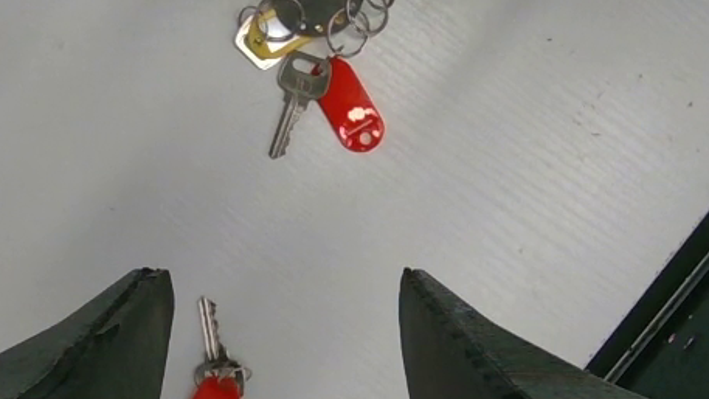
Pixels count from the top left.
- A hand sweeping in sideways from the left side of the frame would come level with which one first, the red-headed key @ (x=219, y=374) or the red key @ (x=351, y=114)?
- the red-headed key
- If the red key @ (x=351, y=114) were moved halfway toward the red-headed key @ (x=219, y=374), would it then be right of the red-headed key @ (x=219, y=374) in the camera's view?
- yes
